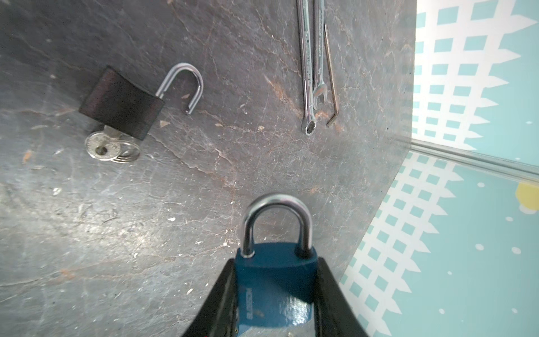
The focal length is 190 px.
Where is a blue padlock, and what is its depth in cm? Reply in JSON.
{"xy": [276, 267], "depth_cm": 8.1}
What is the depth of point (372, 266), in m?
0.60
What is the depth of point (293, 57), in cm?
19.5
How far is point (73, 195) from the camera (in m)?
0.12
